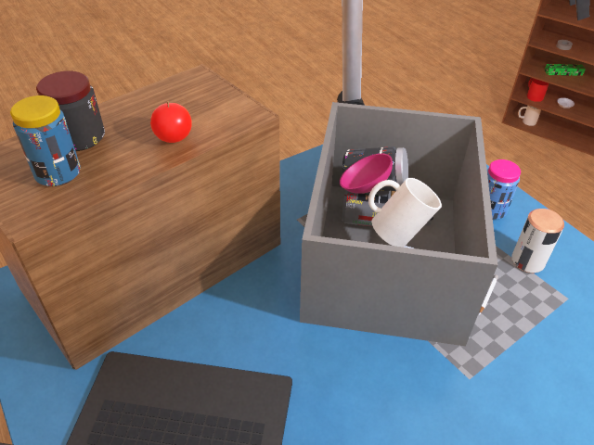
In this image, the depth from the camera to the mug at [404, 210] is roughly thirty-nine inches.
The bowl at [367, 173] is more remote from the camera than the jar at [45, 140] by thirteen inches.
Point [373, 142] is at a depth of forty-eight inches.
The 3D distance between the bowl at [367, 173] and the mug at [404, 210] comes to six inches.
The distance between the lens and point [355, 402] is thirty-seven inches.
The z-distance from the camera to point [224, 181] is thirty-eight inches.
